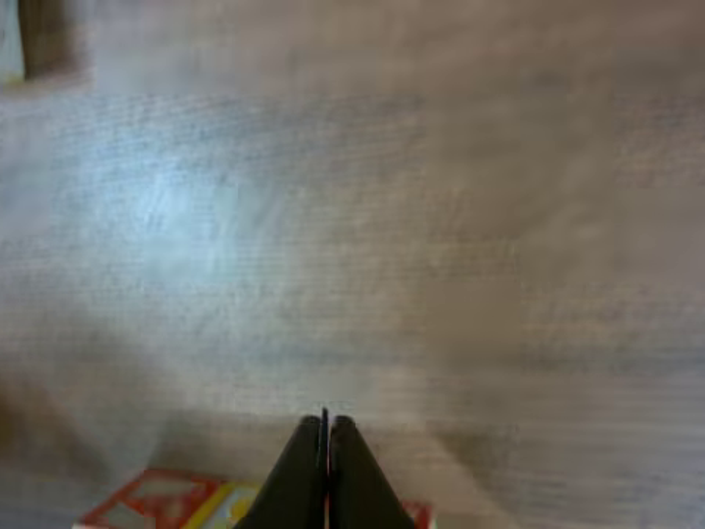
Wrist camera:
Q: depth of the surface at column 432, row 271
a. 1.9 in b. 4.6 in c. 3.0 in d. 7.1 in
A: b.
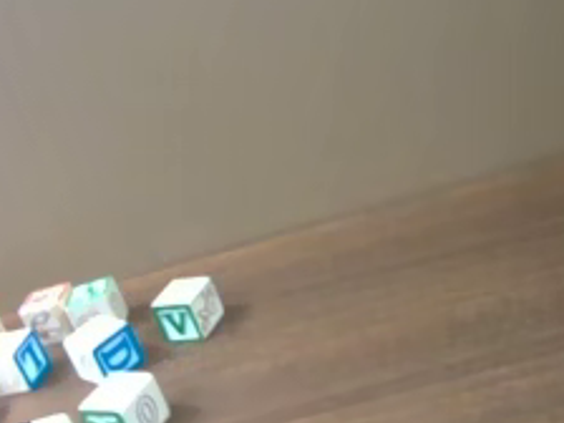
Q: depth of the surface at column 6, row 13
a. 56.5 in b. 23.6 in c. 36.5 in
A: b.
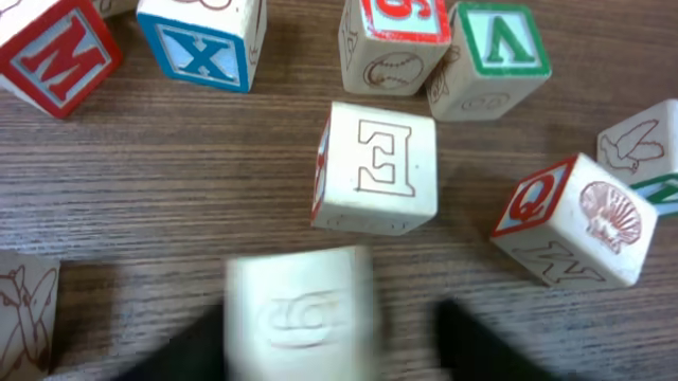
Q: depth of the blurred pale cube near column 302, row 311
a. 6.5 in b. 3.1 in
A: b.
